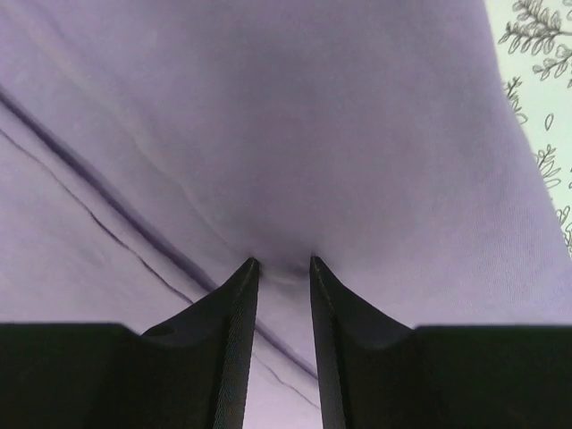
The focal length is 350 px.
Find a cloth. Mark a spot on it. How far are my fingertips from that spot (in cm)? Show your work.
Where the fingertips would meet: at (283, 263), depth ≈ 14.9 cm
Cloth: at (281, 133), depth ≈ 12.0 cm
Ahead = object depth - fingertip depth = 12.0 - 14.9 = -2.9 cm
Right of the fingertips ≈ 0.0 cm
Down from the fingertips ≈ -4.8 cm
Distance = √(ahead² + right² + down²) = √((-2.9)² + 0.0² + (-4.8)²) = 5.6 cm
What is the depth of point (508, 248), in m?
0.149
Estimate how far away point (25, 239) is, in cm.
14.1
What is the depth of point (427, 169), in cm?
12.9
